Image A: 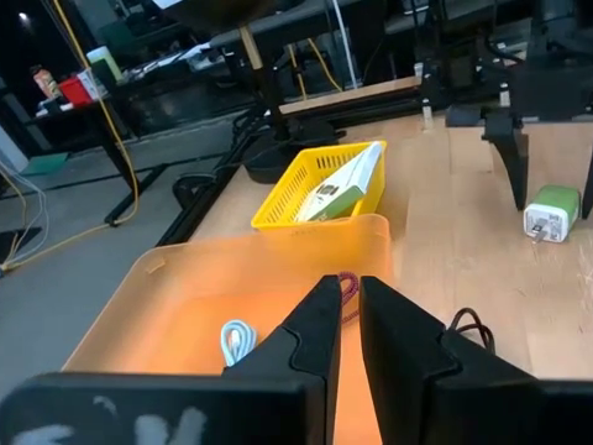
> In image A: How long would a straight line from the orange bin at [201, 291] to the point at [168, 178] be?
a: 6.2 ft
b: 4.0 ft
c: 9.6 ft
c
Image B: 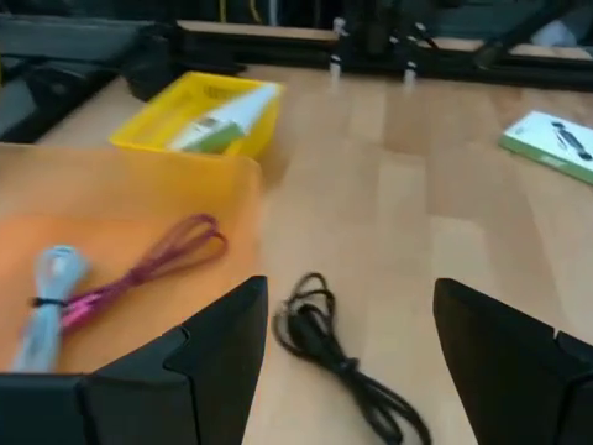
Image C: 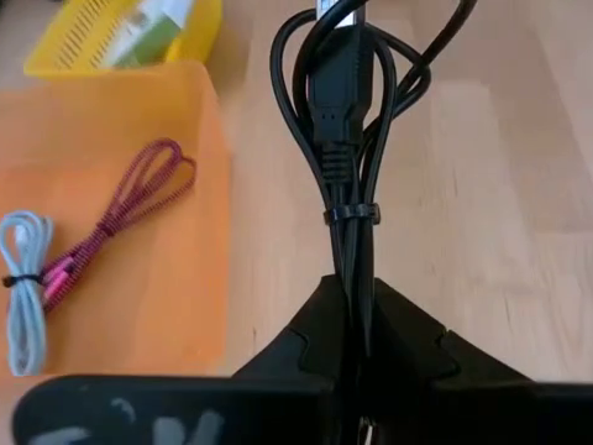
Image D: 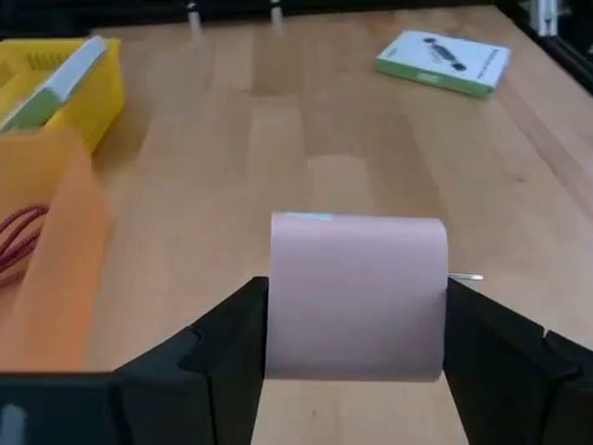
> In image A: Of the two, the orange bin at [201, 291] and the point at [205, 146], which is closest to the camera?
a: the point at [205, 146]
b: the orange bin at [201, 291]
b
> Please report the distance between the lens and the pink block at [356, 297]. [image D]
0.3 ft.
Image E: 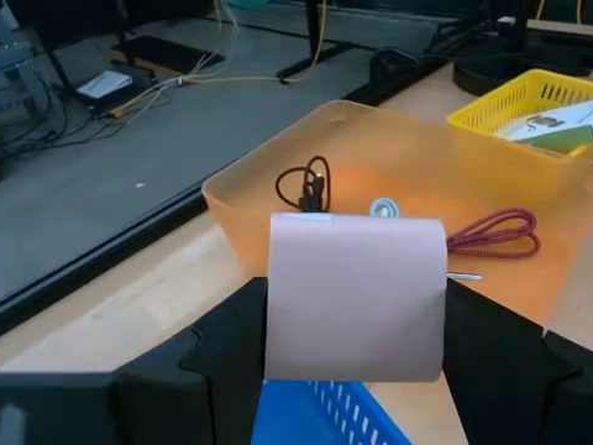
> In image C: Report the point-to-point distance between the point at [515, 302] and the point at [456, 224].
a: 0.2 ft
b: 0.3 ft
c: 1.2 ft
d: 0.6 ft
a
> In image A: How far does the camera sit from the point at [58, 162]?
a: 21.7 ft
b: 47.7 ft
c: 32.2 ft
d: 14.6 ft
d
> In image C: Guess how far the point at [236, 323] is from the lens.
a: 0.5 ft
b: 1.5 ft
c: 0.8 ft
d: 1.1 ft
c
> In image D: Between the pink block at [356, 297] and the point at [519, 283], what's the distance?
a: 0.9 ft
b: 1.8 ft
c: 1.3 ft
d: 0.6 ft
d
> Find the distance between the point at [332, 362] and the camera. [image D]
0.3 ft.
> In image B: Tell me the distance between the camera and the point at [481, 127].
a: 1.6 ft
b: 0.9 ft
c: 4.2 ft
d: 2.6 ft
a
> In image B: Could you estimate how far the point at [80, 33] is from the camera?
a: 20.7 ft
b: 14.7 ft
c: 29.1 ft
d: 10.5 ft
d
